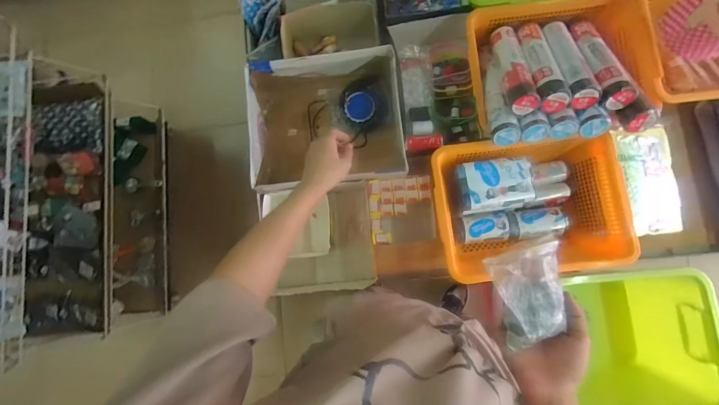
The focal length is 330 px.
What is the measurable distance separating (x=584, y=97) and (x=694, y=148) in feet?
1.33

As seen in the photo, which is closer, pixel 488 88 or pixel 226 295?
pixel 226 295

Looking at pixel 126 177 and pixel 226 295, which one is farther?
pixel 126 177

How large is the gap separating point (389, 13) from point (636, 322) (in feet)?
3.94

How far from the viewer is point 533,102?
60.6cm

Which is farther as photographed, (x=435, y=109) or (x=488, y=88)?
(x=435, y=109)

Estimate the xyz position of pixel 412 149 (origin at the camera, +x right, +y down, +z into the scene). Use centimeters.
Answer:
(11.4, -11.4, 70.8)

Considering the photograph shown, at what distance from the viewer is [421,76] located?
764mm

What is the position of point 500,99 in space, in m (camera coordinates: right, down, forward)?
(0.283, -0.206, 0.657)

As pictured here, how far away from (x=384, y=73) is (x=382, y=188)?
300 mm

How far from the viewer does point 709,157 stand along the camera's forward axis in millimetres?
740

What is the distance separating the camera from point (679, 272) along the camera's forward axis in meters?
0.86

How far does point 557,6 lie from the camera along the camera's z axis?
712 mm

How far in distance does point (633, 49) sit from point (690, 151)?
0.963 ft

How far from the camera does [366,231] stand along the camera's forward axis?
0.72 meters

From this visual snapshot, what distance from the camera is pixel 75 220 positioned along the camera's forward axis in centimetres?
111.9

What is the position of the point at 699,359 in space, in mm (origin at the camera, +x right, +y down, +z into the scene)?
(890, 411, 857)

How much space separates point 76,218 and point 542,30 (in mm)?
1490

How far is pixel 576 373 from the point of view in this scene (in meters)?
0.40

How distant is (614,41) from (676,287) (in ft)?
2.22

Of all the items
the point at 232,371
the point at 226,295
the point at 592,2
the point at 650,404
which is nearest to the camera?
the point at 232,371

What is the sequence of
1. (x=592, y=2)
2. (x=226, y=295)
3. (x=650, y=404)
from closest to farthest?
1. (x=226, y=295)
2. (x=592, y=2)
3. (x=650, y=404)

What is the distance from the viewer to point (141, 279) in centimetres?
150.4
